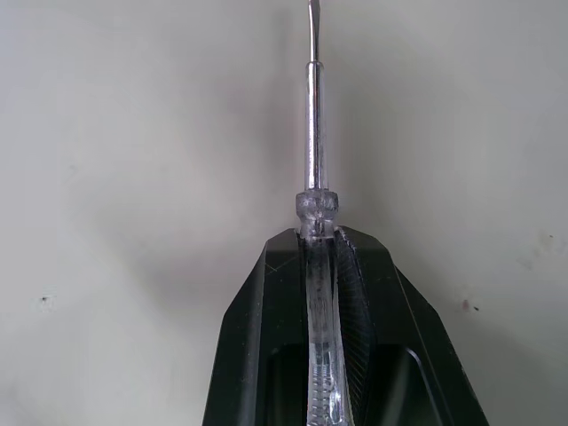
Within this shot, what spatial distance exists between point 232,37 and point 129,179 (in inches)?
2.02

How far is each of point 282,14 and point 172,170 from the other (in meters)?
0.056

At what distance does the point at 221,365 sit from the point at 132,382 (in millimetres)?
49

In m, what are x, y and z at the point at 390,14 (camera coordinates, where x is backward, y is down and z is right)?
(-0.104, -0.059, 0.032)

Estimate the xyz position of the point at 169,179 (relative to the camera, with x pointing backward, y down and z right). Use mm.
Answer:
(-98, -9, -33)

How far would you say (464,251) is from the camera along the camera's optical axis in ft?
0.326

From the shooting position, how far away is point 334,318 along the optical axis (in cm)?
8.9

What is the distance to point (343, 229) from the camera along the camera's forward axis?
0.092 meters

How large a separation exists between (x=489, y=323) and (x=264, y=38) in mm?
104

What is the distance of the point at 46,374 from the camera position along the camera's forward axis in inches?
3.61

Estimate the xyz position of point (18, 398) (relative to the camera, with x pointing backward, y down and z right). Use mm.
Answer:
(-90, 49, -70)

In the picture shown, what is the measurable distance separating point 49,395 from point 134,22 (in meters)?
0.107

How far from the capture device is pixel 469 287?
98 mm

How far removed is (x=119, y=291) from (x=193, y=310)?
2.1cm

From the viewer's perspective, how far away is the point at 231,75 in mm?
101

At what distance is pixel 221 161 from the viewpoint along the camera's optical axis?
0.099 meters

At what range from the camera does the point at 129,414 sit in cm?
9.0

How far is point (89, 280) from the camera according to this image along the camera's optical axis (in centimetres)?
9.5
